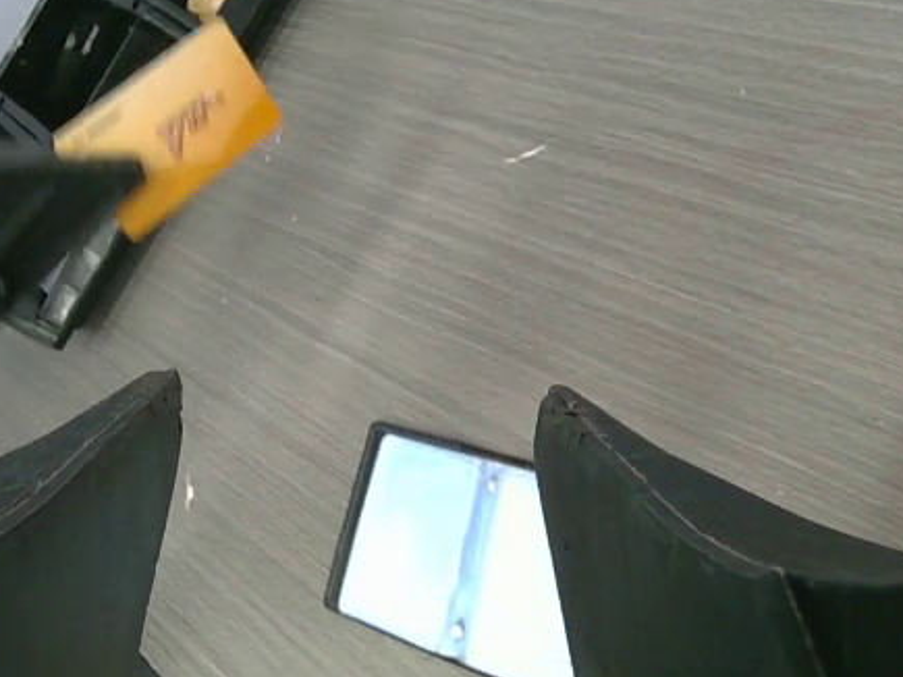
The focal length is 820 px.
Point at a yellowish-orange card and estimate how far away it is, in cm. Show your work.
Position in the image: (196, 109)
Opposite edges: (134, 77), (210, 181)
Size in pixels = √((210 - 134)² + (181 - 77)²) = 129 px
Physical size ≈ 5.2 cm
Depth = focal length · physical size / size in pixels = 820 · 5.2 / 129 = 33.1 cm
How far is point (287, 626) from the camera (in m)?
0.450
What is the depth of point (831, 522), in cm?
32.7
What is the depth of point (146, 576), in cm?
13.0
